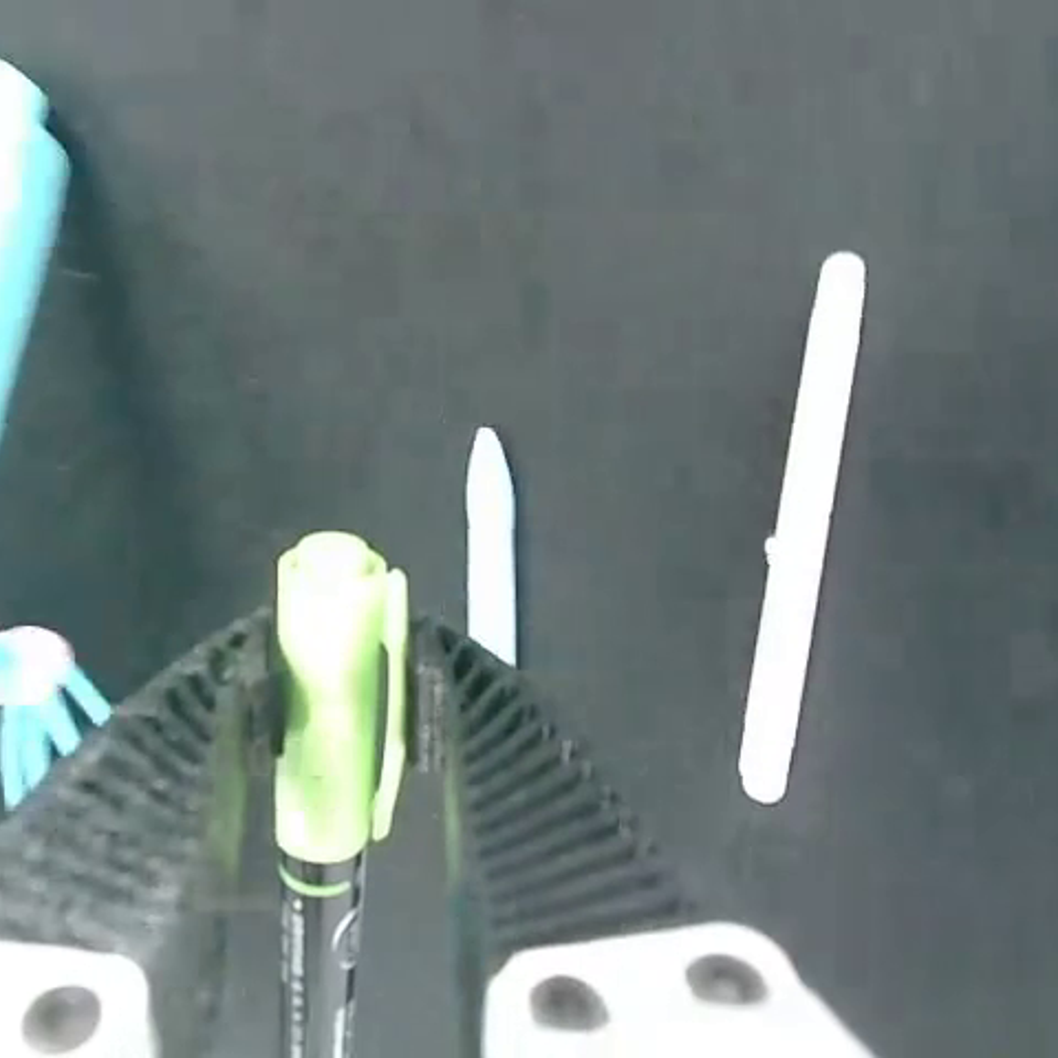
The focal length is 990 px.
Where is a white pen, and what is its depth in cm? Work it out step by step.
Position in the image: (834, 336)
Opposite edges: (756, 799), (843, 253)
Apparent span = sqrt((843 - 756)^2 + (799 - 253)^2) = 553 px
Physical span ≈ 15.4 cm
Depth = focal length * physical span / apparent span = 990 * 15.4 / 553 = 27.6 cm
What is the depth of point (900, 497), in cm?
28.0
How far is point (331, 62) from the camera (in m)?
0.278
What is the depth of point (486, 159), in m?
0.279
